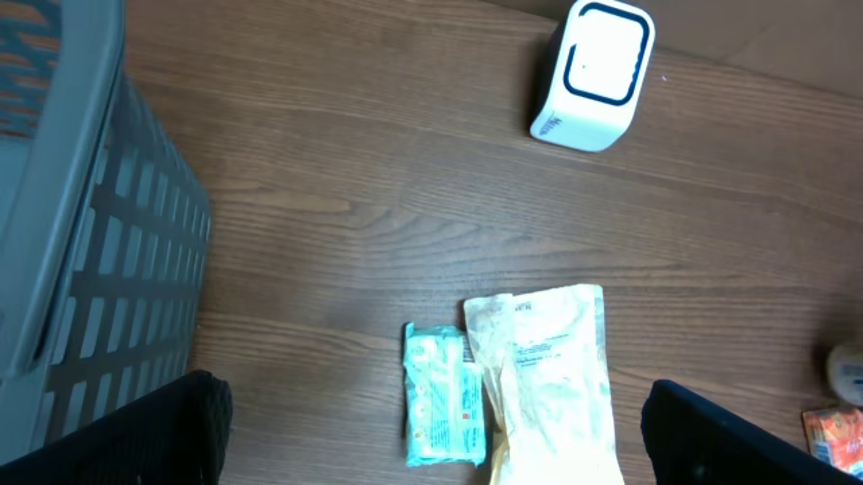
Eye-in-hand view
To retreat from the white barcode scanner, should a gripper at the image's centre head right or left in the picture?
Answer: left
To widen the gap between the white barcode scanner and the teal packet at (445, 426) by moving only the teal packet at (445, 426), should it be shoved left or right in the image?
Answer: left
